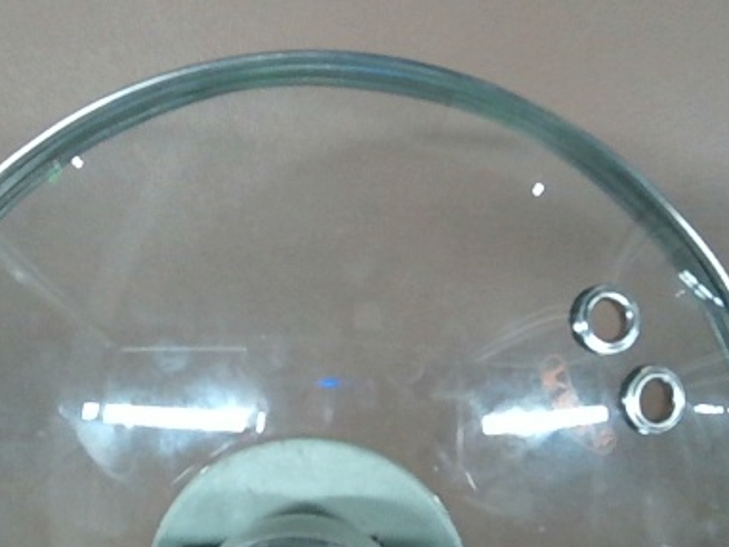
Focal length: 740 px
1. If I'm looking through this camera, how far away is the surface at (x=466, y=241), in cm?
It's 31.3 centimetres away.
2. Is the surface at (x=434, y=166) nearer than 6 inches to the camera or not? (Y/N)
N
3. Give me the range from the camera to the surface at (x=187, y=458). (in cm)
That's 23.1 centimetres.
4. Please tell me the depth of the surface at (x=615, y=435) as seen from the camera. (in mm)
Close to 284 millimetres.
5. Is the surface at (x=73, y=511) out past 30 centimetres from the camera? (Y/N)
N
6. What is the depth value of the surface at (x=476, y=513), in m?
Roughly 0.300 metres.
